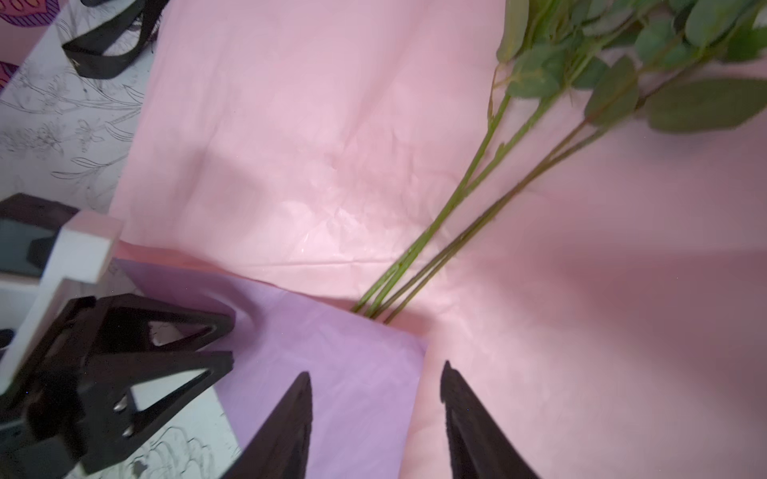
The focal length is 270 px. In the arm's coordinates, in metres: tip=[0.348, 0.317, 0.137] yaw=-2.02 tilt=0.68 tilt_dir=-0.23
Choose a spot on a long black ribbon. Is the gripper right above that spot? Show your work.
Long black ribbon: pixel (104, 54)
Going straight down, the gripper lands at: (401, 332)
Gap right in the picture ≈ -0.331 m
Gap up in the picture ≈ 0.282 m
Picture right, in the arm's axes = (cos(yaw), sin(yaw)) = (cos(-2.02), sin(-2.02)) = (-0.434, -0.901)
Picture up, in the arm's axes = (-sin(yaw), cos(yaw)) = (0.901, -0.434)
Move = gap right × picture right + gap up × picture up = -0.331 × (-0.434, -0.901) + 0.282 × (0.901, -0.434) = (0.398, 0.176) m
Target = tip + move = (0.348, 0.317) + (0.398, 0.176) = (0.746, 0.493) m
Length of the move = √(0.398² + 0.176²) = 0.435 m
Lined up (within 0.02 m)? 0.435 ≥ 0.02, so no
